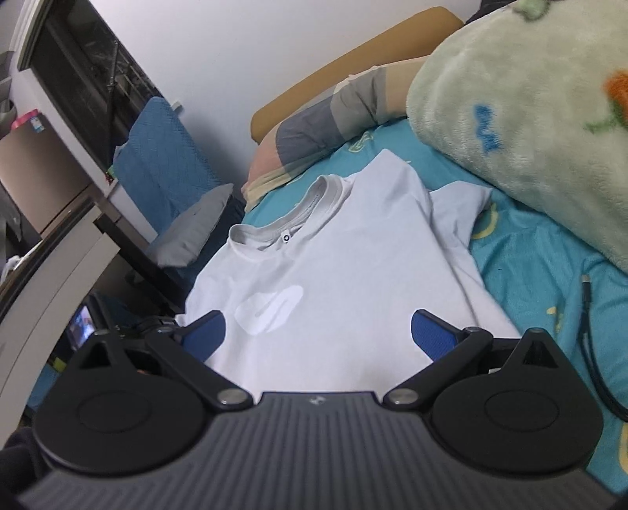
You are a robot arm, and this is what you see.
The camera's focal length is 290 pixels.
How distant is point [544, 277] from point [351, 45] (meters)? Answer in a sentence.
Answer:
I'd say 0.909 meters.
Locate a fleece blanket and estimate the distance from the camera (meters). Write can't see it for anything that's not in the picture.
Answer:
[530, 137], 0.177 meters
